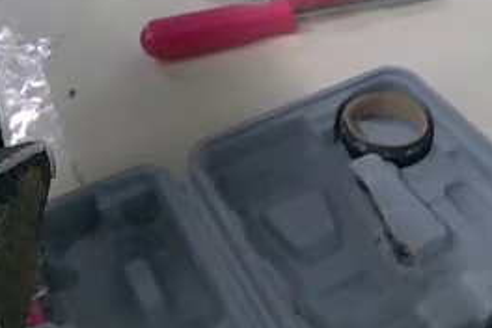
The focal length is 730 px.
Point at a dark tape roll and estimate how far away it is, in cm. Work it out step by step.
Position in the image: (384, 103)
Edges: (336, 129), (433, 129)
Size in the image = 433 - 336 = 97 px
Physical size ~ 4.3 cm
Depth = focal length * physical size / size in the image = 730 * 4.3 / 97 = 32.4 cm
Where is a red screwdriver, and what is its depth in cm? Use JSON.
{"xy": [218, 28], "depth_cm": 40.8}
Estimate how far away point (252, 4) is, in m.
0.419
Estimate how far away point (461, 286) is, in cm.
26.8
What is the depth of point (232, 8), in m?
0.415
